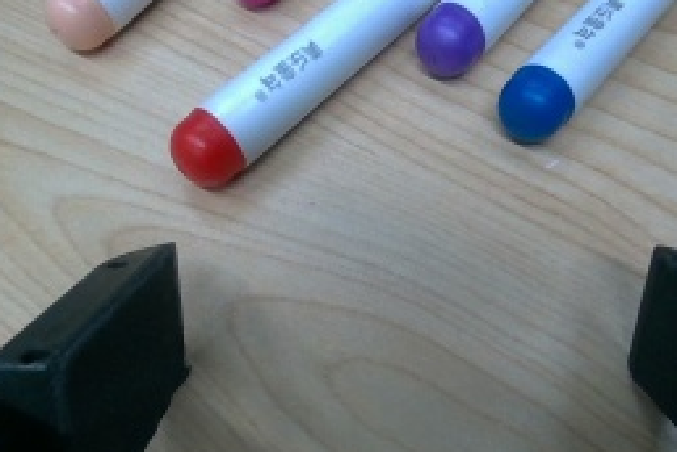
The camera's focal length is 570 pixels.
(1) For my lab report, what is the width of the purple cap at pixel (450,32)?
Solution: That'd be about 14 mm.
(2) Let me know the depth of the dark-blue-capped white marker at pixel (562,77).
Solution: The dark-blue-capped white marker at pixel (562,77) sits about 113 mm away.
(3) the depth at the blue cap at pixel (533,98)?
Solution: It's about 114 mm away.
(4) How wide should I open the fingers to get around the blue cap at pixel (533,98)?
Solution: Around 14 mm, I'd say.
